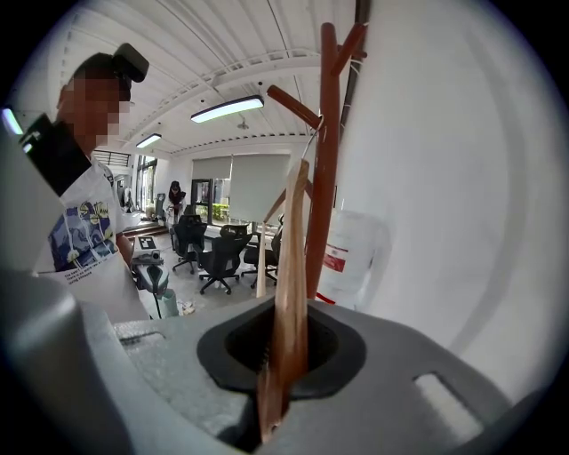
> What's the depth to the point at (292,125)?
around 100.4 inches
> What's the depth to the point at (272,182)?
around 139.0 inches
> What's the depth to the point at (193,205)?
around 170.3 inches
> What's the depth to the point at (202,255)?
around 65.4 inches
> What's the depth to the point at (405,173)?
around 13.7 inches
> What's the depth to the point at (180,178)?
around 163.3 inches
